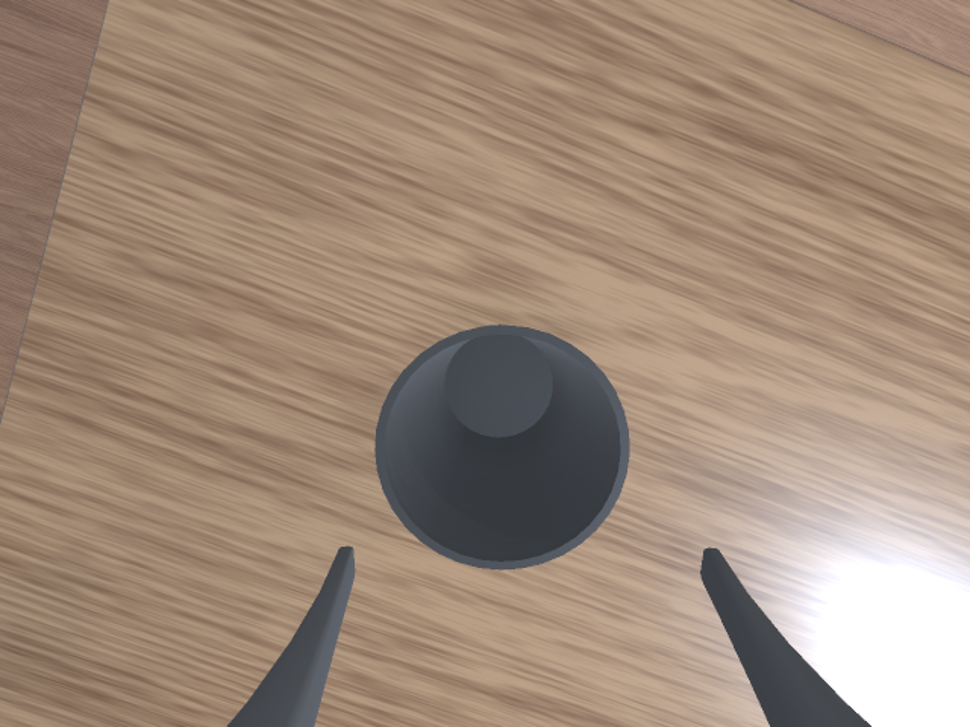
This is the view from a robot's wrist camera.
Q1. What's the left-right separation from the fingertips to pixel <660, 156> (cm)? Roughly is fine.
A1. right 7 cm

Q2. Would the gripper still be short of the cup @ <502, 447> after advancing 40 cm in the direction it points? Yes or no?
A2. no

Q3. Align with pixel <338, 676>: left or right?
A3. left

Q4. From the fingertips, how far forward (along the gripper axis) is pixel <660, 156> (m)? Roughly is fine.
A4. ~0.20 m

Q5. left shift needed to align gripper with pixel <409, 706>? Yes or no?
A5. yes

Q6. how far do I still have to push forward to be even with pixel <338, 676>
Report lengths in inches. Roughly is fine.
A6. ~6 in

